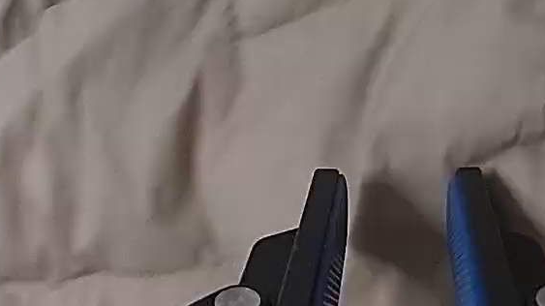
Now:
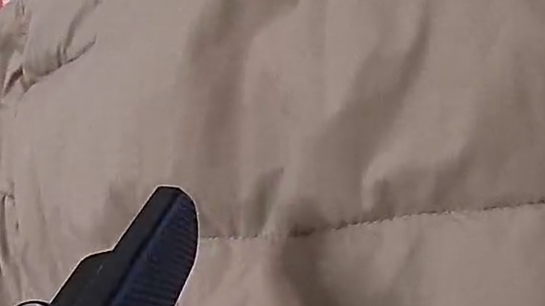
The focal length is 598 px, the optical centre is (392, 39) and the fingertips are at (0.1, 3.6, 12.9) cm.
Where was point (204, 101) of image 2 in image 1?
[7, 205]
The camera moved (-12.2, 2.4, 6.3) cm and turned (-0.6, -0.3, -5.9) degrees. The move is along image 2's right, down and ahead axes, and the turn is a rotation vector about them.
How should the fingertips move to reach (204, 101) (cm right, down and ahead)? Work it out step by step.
In image 1: (7, 205)
Lens distortion: too large to triangulate
Depth: about 15.1 cm
Right of the camera: about -4.9 cm
Down from the camera: about 1.6 cm
Offset = (right, down, depth) - fingertips = (-4.9, 1.6, 15.1) - (0.1, 3.6, 12.9) = (-5.0, -2.0, 2.2) cm
Would the fingertips close on that exact spot? no
